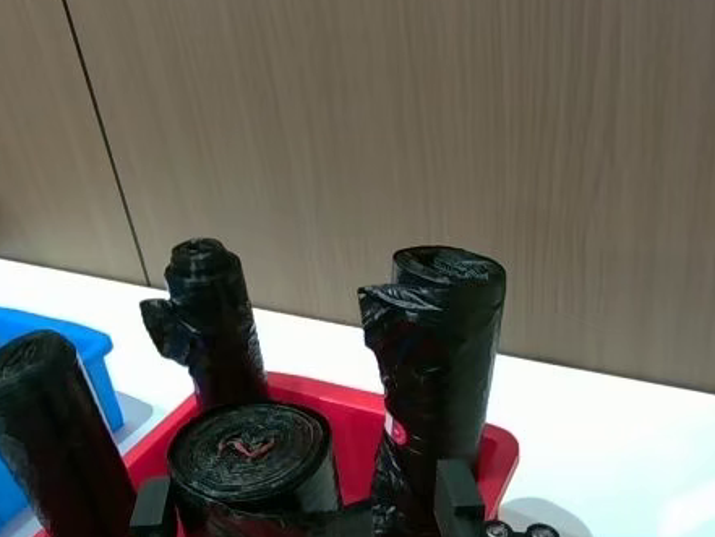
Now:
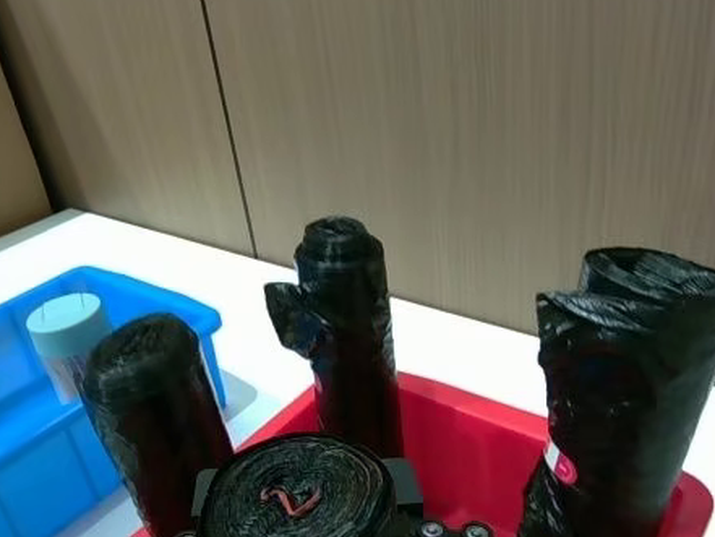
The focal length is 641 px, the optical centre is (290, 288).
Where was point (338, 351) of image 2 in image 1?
[209, 355]
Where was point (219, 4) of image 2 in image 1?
[94, 48]
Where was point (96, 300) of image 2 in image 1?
out of view
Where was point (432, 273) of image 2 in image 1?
[309, 286]
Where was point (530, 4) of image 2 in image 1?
[364, 46]
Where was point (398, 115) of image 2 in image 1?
[264, 146]
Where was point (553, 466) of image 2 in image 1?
[390, 431]
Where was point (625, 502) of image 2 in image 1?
[443, 452]
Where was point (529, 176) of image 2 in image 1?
[380, 193]
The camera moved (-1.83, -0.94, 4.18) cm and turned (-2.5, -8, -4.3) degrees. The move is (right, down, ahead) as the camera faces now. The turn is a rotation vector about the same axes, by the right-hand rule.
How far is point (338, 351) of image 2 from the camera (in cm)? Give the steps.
Same point in image 1: (209, 355)
Lens distortion: small
Without the rotation = (209, 355) rotated by (2.5, 8, 4.3) degrees = (295, 324)
Disparity in x = 295 - 338 = -43 px
Pixels from centre = 295 - 290 = 5 px
Depth = (focal length * move right - pixels from centre * move ahead) / disparity = (641 * (-1.83) - 5 * 4.18) / (-43) = (-1173.03 - 20.9) / (-43) = -1193.93 / (-43) = 27.8 cm
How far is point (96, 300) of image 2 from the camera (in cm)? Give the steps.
Same point in image 1: out of view, so can't triangulate
Estimated depth ≈ 43.1 cm
